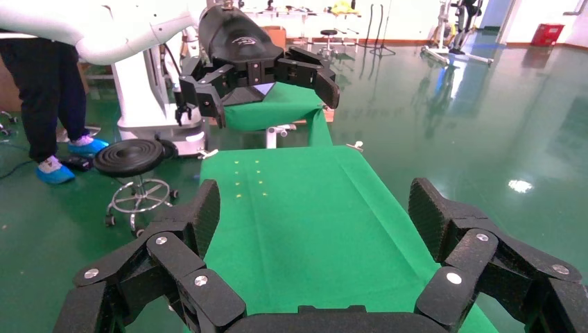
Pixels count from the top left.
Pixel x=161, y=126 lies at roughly 2.0 meters from the camera.
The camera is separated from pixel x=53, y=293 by 1.2 meters.
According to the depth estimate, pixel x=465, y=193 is 1.9 meters from the camera.
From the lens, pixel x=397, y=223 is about 0.8 meters away.
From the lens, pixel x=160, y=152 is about 1.5 meters away.
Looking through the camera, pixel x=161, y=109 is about 2.0 meters away.
